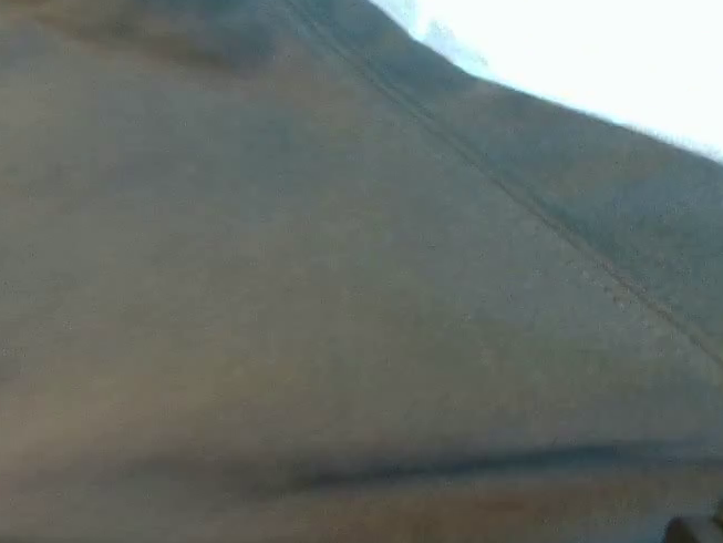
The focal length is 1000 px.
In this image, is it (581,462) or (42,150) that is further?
(42,150)

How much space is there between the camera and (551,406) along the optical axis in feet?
0.649

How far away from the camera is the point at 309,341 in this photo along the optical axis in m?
0.212

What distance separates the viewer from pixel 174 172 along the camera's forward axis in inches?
8.92

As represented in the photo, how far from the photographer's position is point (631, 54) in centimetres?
21.3

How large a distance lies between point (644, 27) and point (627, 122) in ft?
0.069

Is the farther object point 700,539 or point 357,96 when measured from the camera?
point 357,96

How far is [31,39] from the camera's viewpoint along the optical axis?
0.239 metres

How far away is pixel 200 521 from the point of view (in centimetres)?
21.5

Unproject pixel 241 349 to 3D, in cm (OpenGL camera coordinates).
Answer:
(-2.6, -1.7, -21.5)

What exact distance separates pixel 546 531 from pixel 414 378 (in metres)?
0.040

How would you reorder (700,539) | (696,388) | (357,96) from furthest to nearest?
1. (357,96)
2. (696,388)
3. (700,539)

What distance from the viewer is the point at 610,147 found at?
0.209m

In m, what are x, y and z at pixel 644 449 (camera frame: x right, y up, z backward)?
(0.056, -0.035, -0.196)

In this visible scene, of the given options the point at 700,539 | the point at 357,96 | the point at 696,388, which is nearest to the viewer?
the point at 700,539

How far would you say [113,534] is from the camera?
21.8 centimetres

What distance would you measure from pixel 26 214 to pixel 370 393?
0.299ft

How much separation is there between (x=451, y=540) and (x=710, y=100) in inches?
4.11

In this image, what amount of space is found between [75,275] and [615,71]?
12.6 centimetres

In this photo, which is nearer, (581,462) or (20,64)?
(581,462)

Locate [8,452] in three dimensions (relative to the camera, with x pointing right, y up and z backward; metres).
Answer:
(-0.079, -0.040, -0.223)

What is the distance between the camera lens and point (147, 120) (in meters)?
0.230

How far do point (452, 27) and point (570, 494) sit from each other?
0.102m
